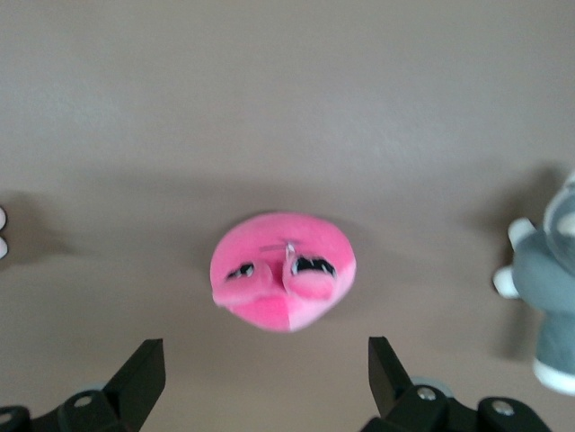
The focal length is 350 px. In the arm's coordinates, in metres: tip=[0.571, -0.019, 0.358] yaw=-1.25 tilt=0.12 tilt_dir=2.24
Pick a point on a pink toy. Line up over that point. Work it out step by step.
Pink toy: at (282, 267)
Going straight down, the gripper lands at: (301, 236)
Gap right in the image ≈ -0.018 m
Gap up in the image ≈ -0.025 m
Image right, in the arm's axes = (cos(yaw), sin(yaw)) = (cos(-1.25), sin(-1.25)) = (0.315, -0.949)
Image up, in the arm's axes = (-sin(yaw), cos(yaw)) = (0.949, 0.315)
Move = gap right × image right + gap up × image up = -0.018 × (0.315, -0.949) + (-0.025) × (0.949, 0.315) = (-0.029, 0.009) m
Target = tip + move = (0.571, -0.019) + (-0.029, 0.009) = (0.542, -0.010) m
Distance to move = √((-0.029)² + 0.009²) = 0.030 m
Already lined up (within 0.02 m)? 0.030 ≥ 0.02, so no
